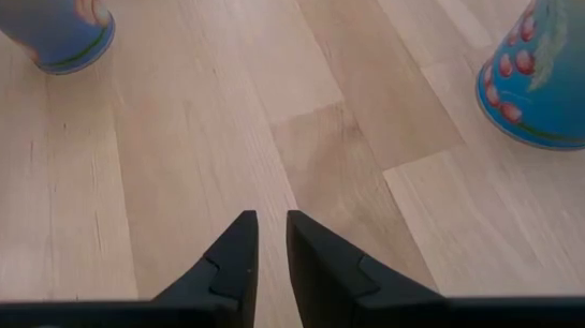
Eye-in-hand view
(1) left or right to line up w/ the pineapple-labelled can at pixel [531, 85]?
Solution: right
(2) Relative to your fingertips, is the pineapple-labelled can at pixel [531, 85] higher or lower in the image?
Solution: higher
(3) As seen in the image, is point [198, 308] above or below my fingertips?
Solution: below
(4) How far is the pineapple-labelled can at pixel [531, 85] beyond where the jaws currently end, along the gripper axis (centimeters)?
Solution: 6.4
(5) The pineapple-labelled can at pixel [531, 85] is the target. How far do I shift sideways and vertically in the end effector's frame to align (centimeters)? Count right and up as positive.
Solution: (11.9, 3.7)
